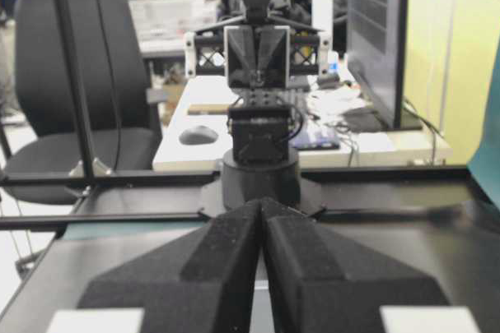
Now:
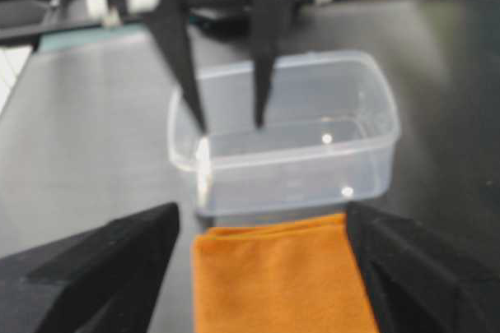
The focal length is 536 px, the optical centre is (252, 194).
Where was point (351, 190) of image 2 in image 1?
out of view
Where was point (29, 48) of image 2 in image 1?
[53, 234]
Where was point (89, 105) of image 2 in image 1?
hidden
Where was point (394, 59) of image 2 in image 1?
hidden
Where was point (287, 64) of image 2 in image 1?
hidden
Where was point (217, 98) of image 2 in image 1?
hidden
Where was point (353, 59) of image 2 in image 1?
hidden
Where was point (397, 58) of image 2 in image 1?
hidden
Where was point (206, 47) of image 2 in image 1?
hidden
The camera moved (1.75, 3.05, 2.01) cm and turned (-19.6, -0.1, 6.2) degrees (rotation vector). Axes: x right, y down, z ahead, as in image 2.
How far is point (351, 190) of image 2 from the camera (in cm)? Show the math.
Match in image 1: out of view, so can't triangulate
Depth: about 54.0 cm
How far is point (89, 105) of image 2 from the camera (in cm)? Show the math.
Match in image 1: hidden, so can't triangulate
Depth: about 70.9 cm
